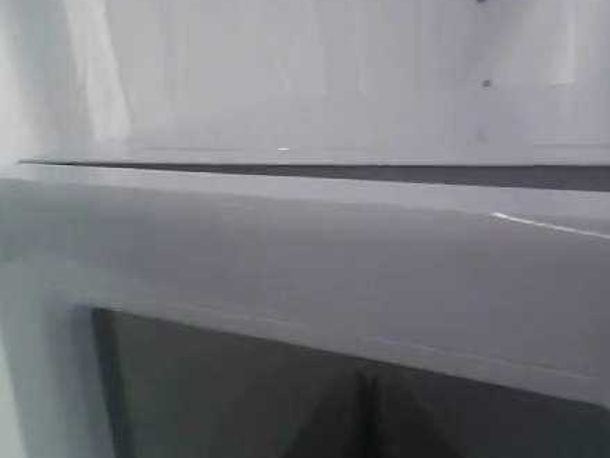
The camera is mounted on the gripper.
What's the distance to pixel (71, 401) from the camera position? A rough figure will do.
31 centimetres
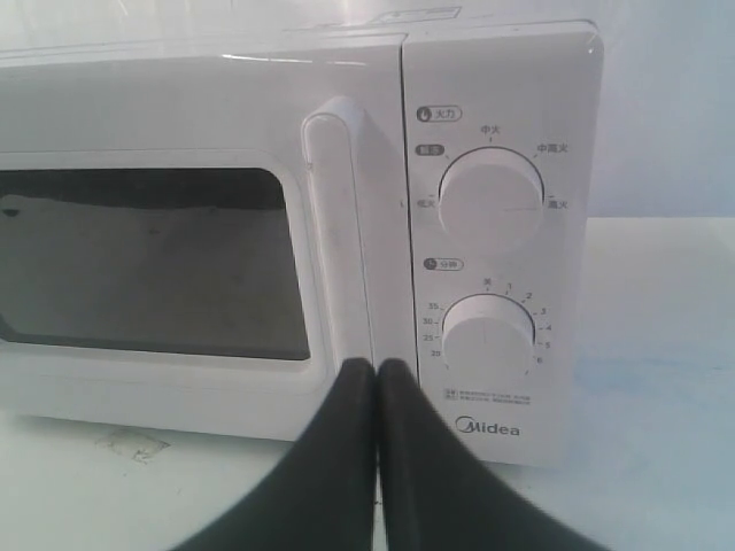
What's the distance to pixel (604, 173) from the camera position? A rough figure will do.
68 centimetres
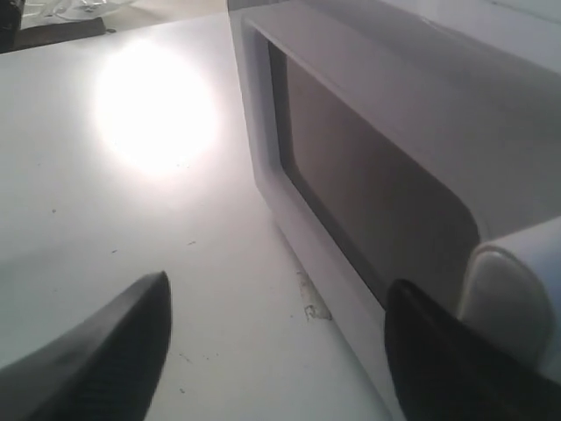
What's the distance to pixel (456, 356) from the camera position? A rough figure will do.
8 centimetres
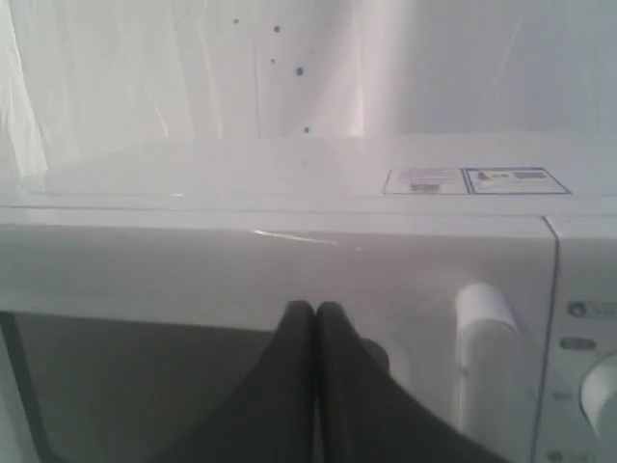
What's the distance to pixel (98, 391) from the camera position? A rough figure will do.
27 centimetres
